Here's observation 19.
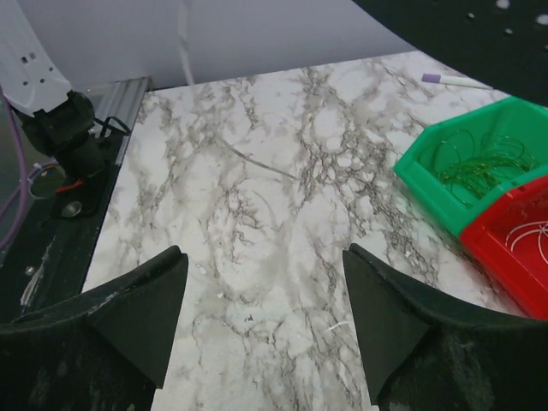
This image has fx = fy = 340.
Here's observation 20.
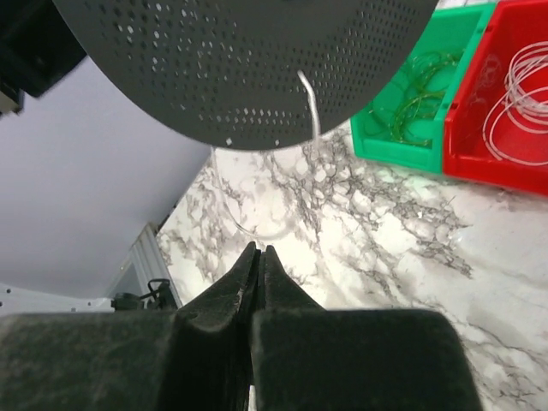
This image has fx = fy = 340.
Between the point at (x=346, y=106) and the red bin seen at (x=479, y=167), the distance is 0.224 metres.
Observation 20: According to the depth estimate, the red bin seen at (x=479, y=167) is 0.342 metres from the camera.
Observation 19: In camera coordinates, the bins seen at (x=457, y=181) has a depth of 0.445 metres.
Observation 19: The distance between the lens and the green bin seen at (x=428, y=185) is 0.401 metres.
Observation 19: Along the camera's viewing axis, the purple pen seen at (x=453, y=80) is 0.598 metres out.
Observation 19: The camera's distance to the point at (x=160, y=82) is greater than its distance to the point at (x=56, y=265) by 0.313 metres.
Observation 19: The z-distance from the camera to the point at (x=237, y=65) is 0.730 metres.
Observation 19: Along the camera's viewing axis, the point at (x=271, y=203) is 0.467 metres out.
